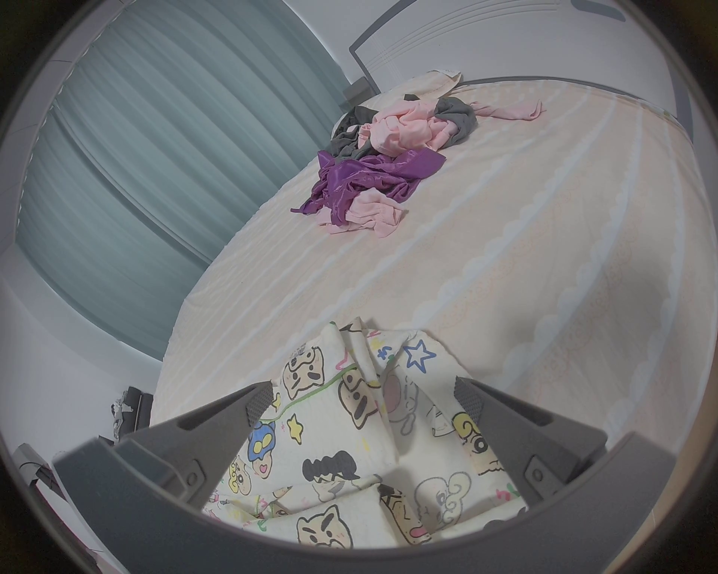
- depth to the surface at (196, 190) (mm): 1011
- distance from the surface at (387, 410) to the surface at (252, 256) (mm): 551
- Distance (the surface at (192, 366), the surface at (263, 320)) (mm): 342
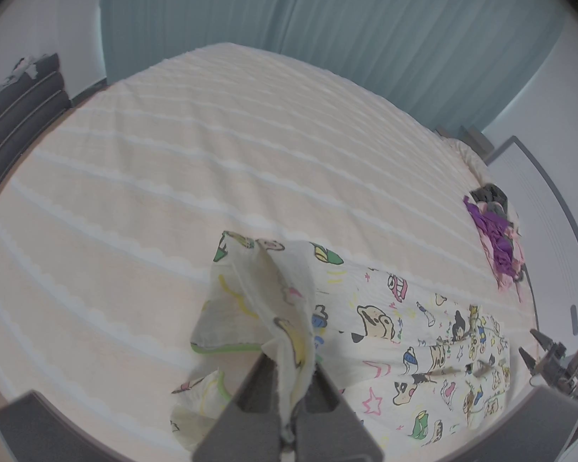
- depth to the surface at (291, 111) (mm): 377
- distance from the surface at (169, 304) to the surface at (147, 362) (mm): 55
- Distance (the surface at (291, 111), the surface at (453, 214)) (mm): 500
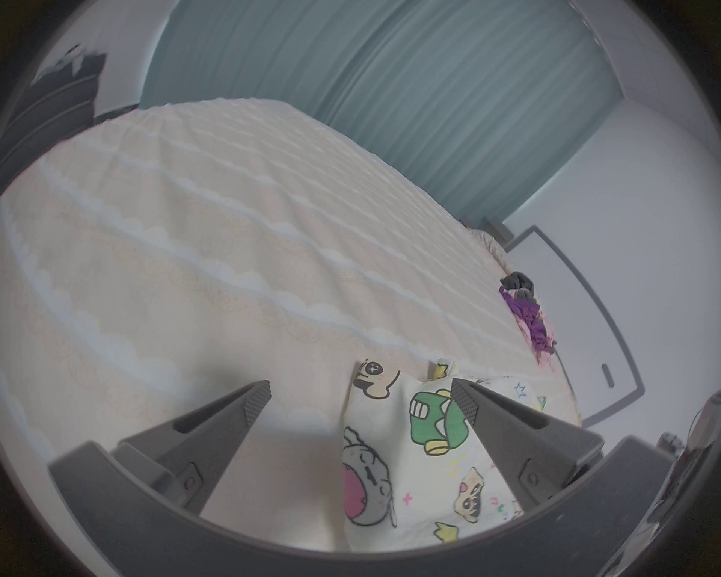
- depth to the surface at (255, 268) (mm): 137
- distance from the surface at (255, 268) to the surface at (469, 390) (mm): 157
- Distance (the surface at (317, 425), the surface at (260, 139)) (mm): 441
